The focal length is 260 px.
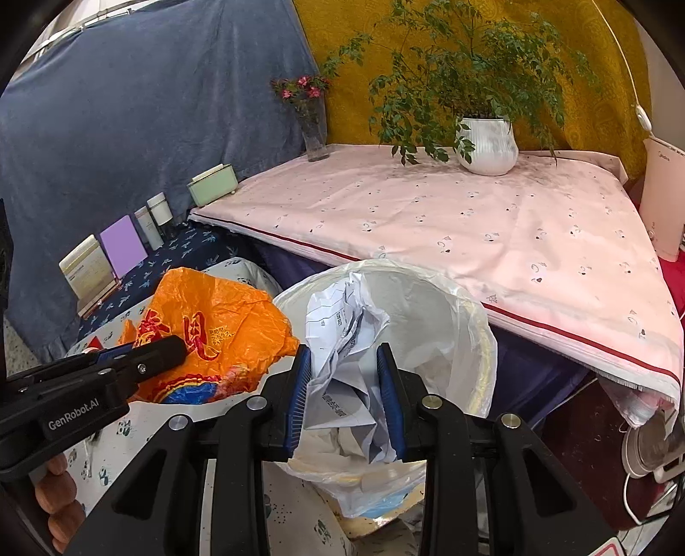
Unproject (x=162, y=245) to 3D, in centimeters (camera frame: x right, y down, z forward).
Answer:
(-75.9, -17.7, 90.9)

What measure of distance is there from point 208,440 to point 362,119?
1.17m

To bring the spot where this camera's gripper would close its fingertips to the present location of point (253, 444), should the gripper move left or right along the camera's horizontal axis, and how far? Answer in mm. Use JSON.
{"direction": "left", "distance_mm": 26}

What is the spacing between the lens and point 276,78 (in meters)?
0.89

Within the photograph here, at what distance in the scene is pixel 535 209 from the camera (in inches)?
13.56

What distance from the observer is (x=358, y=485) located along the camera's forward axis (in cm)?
14.9

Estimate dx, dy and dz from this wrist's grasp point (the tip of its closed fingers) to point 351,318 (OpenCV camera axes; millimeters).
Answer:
(3, -21, 2)

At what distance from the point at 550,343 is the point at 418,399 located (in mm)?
203

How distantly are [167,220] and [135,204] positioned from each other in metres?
0.17

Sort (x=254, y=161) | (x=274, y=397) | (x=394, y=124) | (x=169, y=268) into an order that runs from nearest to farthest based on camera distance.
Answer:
(x=274, y=397)
(x=394, y=124)
(x=169, y=268)
(x=254, y=161)

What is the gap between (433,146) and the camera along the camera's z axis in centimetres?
52.3

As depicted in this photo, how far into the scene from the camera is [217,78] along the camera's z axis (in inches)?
29.95

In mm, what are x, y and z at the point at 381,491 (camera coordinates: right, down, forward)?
(35, 190, 192)

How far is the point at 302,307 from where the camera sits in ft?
1.09

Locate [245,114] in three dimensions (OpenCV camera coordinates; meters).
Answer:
(-0.430, -0.757, 0.925)

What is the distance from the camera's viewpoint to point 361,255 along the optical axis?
34.9cm

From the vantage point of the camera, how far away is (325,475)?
159mm

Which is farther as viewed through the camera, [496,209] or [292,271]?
[292,271]

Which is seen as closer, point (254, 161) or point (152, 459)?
point (152, 459)

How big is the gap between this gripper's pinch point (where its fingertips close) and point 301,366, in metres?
0.03

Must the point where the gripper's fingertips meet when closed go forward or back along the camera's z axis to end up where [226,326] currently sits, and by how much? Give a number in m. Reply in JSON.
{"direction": "forward", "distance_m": 0.030}

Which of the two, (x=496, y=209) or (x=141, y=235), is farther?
(x=141, y=235)

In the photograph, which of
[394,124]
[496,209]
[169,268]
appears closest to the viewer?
[496,209]

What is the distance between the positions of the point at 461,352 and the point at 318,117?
110.8 centimetres

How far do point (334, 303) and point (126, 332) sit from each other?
1.148 feet

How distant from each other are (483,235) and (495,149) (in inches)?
11.61

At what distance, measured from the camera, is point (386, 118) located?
1.823 ft
